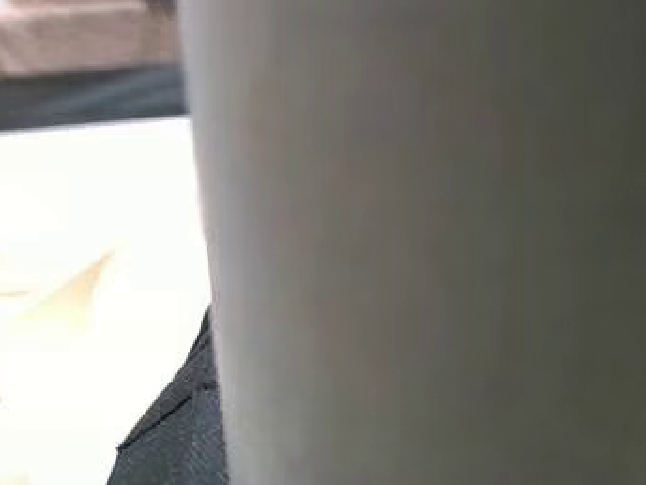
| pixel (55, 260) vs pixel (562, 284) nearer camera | pixel (562, 284) |
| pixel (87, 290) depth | 14.5 inches |
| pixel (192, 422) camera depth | 2.9 inches |
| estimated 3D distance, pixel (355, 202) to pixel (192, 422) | 1.4 inches |
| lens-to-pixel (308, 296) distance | 2.1 inches |
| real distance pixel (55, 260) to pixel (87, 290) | 1.3 inches |
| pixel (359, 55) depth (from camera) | 1.8 inches |
